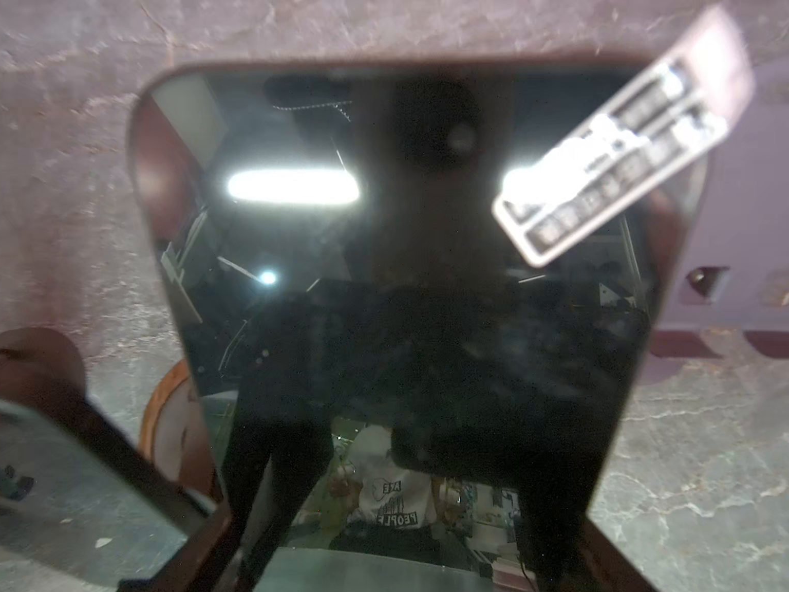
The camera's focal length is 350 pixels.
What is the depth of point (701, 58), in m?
0.036
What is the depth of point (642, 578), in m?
0.061
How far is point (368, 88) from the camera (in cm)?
4.0
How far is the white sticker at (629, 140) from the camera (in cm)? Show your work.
True span ~ 1.1 cm
Edges: (601, 105), (663, 182)
Apparent span = sqrt((663 - 601)**2 + (182 - 105)**2) = 99 px
Distance = focal length * true span / apparent span = 350 * 1.1 / 99 = 3.9 cm
